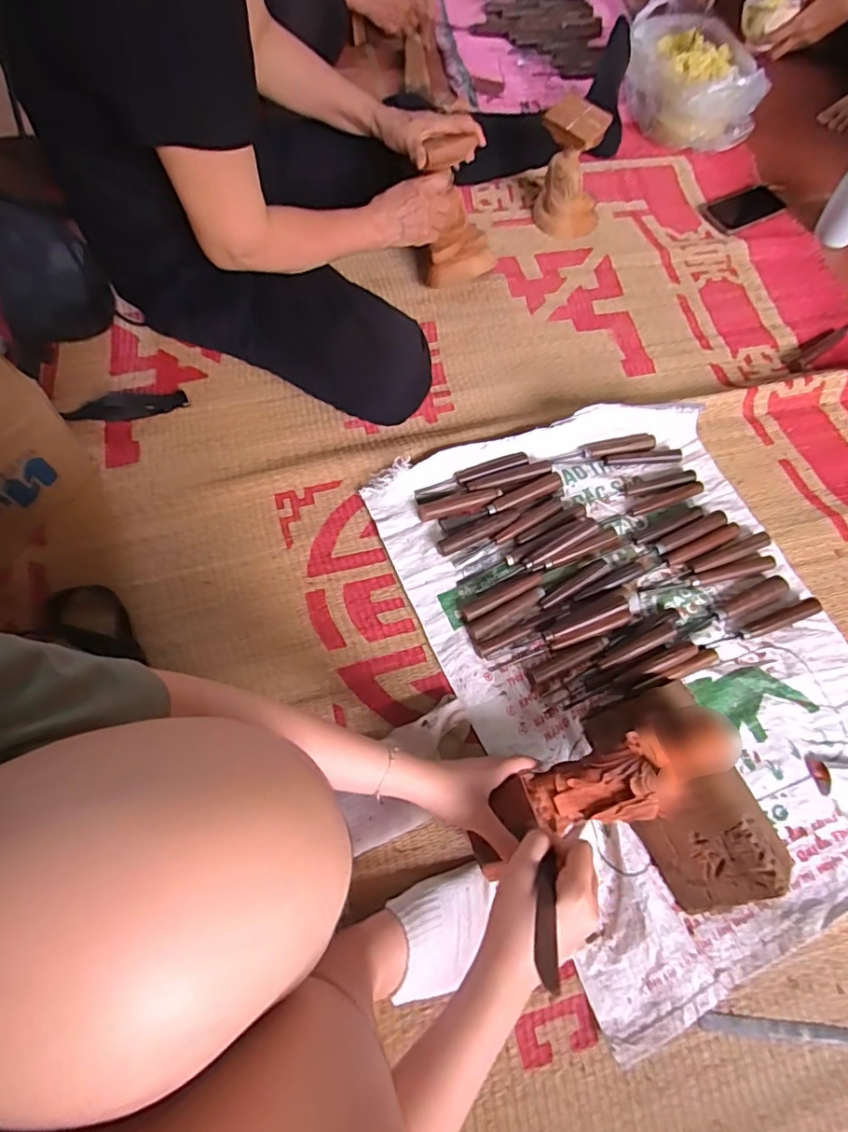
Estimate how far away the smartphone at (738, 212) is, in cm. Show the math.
Edge pixels: (709, 222), (778, 195)
Actual span parallel to the image plane ≈ 13.7 cm
Apparent span = √((778 - 709)² + (222 - 195)²) = 74 px
Focal length ≈ 530 px
Distance from the camera = focal length · actual span / apparent span = 530 · 13.7 / 74 = 98.1 cm
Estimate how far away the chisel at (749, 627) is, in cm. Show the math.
Edge pixels: (693, 643), (822, 606)
Actual span parallel to the image plane ≈ 16.3 cm
Apparent span = √((822 - 693)² + (643 - 606)²) = 134 px
Distance from the camera = focal length · actual span / apparent span = 530 · 16.3 / 134 = 64.5 cm
